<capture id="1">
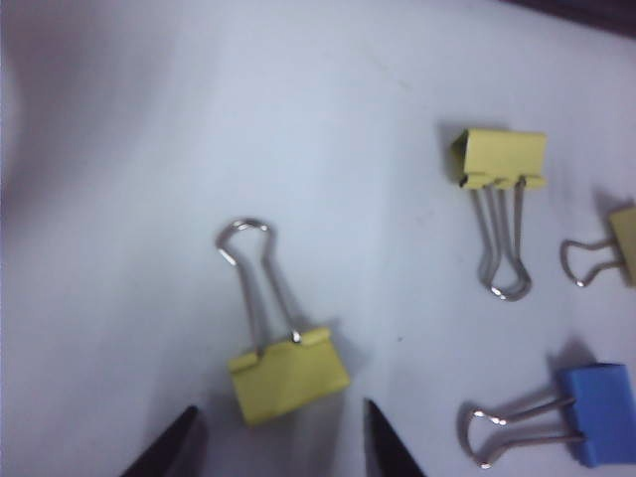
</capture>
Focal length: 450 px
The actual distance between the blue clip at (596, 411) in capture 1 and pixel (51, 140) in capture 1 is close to 14.6 centimetres.
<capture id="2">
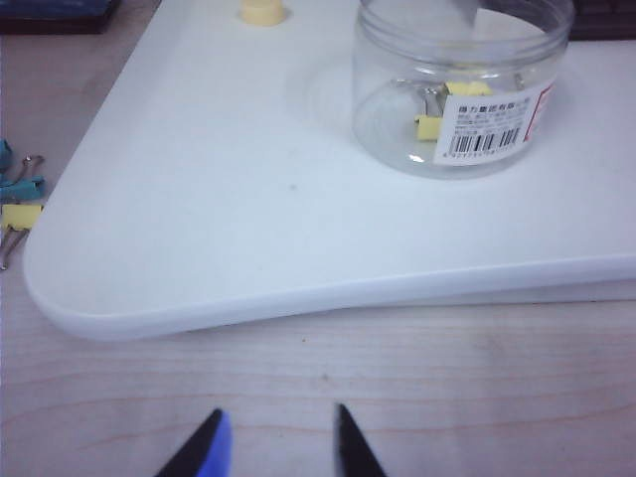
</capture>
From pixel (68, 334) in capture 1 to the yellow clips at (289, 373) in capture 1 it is 4.8 centimetres.
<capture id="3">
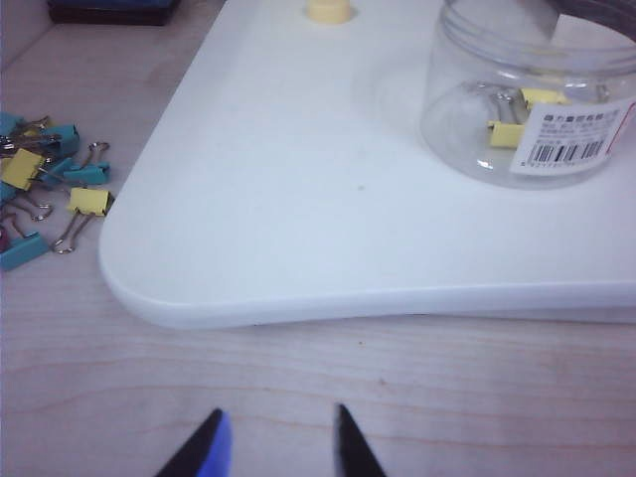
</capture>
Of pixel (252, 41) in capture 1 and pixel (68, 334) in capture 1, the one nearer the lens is pixel (68, 334) in capture 1.
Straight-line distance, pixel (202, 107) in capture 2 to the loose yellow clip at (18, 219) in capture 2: 13.5 centimetres.
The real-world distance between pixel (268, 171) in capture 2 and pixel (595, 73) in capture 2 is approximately 21.7 centimetres.
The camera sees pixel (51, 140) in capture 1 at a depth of 10.2 centimetres.
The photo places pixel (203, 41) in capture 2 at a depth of 32.6 centimetres.
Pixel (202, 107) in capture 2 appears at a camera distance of 26.8 centimetres.
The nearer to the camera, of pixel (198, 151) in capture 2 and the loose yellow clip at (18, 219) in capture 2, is pixel (198, 151) in capture 2.
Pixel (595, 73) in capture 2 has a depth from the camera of 28.4 centimetres.
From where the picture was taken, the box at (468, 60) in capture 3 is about 19.4 centimetres away.
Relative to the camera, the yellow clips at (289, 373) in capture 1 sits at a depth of 10.2 centimetres.
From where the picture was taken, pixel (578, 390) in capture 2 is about 20.7 centimetres away.
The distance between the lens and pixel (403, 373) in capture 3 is 21.3 centimetres.
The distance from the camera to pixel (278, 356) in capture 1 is 10.4 centimetres.
